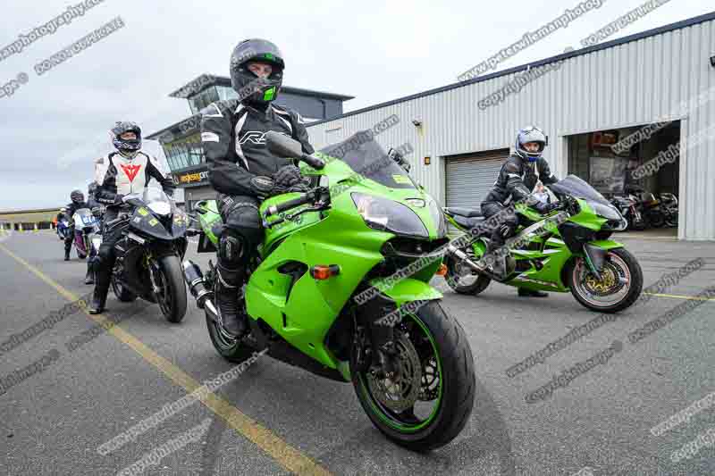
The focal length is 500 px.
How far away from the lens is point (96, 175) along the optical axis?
6359 millimetres

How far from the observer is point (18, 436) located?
2.65 metres

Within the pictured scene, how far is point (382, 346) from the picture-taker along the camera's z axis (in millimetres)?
2402

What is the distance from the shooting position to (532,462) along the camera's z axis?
7.31 feet

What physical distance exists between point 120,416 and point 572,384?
275 cm

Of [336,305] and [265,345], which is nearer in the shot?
[336,305]

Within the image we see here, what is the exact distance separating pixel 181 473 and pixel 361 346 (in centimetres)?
99

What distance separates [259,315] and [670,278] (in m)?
6.32

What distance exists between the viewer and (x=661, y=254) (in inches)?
385

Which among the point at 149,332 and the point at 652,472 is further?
the point at 149,332

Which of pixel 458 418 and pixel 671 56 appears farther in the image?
pixel 671 56

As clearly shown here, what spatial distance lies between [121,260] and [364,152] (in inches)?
161

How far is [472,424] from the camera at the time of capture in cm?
262

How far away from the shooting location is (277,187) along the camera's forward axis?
113 inches

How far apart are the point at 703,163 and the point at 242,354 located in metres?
13.2

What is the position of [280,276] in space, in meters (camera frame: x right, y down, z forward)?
(-0.44, 0.22, 2.82)

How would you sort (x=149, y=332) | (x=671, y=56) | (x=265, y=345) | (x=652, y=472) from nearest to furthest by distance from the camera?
(x=652, y=472) < (x=265, y=345) < (x=149, y=332) < (x=671, y=56)

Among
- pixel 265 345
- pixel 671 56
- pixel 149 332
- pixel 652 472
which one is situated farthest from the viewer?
pixel 671 56

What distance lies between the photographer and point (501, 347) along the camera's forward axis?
159 inches

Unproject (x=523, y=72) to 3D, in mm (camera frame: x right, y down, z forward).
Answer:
(5386, -5372, 16219)

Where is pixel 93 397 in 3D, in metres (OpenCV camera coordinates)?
(-1.69, 1.02, 3.19)

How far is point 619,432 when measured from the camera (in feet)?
8.14

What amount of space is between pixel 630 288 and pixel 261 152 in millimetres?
3694
